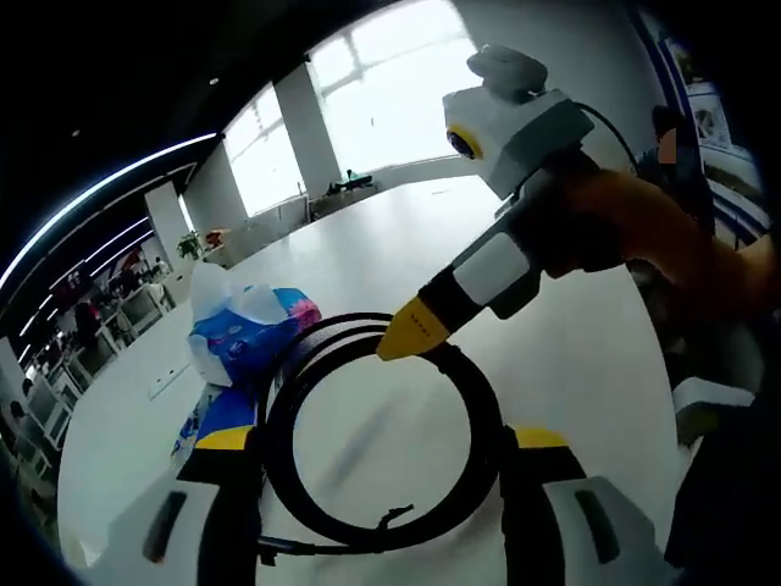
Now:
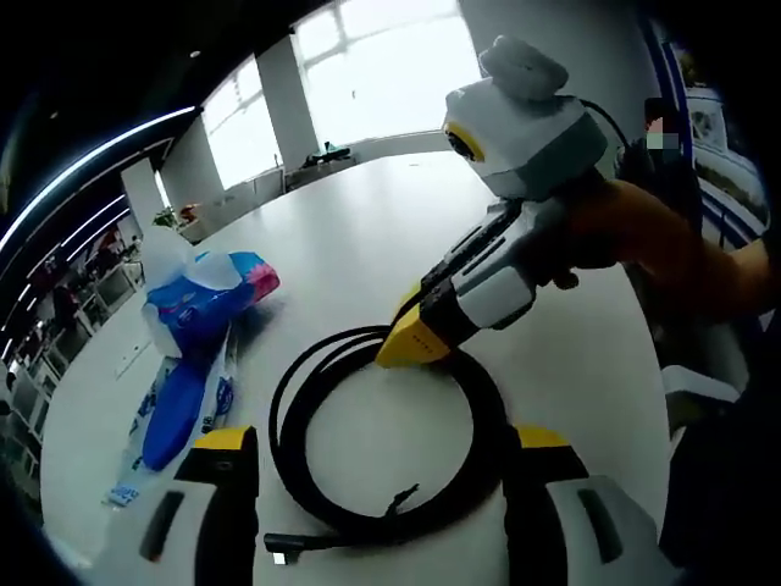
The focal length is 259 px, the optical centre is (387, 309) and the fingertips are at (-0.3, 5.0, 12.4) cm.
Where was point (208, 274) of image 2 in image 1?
[253, 308]
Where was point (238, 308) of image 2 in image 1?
[284, 341]
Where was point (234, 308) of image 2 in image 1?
[281, 342]
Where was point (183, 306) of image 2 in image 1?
[230, 338]
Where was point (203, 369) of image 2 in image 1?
[252, 399]
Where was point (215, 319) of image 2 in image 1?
[263, 352]
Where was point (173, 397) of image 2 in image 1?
[220, 423]
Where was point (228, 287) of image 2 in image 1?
[275, 322]
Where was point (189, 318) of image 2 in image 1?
[240, 350]
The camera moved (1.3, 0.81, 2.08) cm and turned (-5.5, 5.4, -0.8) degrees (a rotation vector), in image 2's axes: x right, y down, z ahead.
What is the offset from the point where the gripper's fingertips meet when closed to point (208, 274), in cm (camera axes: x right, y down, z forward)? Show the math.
In image 1: (253, 308)
Lens distortion: too large to triangulate
Estimated depth ≈ 19.3 cm
Right of the camera ≈ -16.4 cm
Down from the camera ≈ -3.3 cm
From the fingertips = (right, down, depth) - fingertips = (-16.4, -3.3, 19.3) - (-0.3, 5.0, 12.4) = (-16.1, -8.3, 6.9) cm
Between the fingers? no
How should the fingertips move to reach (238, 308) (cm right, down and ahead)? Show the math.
In image 1: (284, 341)
Lens distortion: too large to triangulate
Estimated depth ≈ 21.0 cm
Right of the camera ≈ -13.7 cm
Down from the camera ≈ -0.1 cm
From the fingertips = (right, down, depth) - fingertips = (-13.7, -0.1, 21.0) - (-0.3, 5.0, 12.4) = (-13.4, -5.1, 8.6) cm
Between the fingers? no
